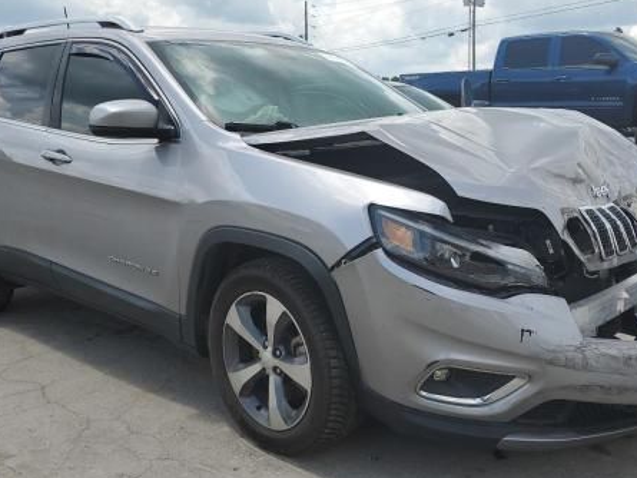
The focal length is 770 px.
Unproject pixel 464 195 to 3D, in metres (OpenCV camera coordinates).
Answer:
(0.54, -0.16, 2.82)

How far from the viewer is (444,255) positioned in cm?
266

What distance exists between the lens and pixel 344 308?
2777mm

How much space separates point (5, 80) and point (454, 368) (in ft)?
11.4

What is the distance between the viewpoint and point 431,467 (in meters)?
3.05

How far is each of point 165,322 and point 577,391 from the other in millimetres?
1873

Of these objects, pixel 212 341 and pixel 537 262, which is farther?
pixel 212 341

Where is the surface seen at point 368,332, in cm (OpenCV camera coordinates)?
(18, 33, 273)

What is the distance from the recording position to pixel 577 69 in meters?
12.9

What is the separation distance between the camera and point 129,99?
364cm

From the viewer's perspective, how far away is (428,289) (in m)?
2.60

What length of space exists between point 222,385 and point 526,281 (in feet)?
4.62

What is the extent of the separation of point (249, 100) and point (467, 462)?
1.90 metres

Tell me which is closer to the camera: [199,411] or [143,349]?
[199,411]

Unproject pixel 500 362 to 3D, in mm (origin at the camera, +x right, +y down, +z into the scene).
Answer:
(616, 419, 2575)

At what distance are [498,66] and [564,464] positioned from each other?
38.7ft

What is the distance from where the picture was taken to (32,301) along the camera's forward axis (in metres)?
5.60

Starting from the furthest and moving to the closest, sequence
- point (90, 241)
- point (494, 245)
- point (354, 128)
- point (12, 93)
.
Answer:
point (12, 93) → point (90, 241) → point (354, 128) → point (494, 245)

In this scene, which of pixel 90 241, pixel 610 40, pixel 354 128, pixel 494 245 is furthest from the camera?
pixel 610 40

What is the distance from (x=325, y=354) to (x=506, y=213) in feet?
2.89

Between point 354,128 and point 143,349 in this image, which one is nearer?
point 354,128

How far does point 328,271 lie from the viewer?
9.15 feet

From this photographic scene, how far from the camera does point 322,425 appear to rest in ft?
9.57
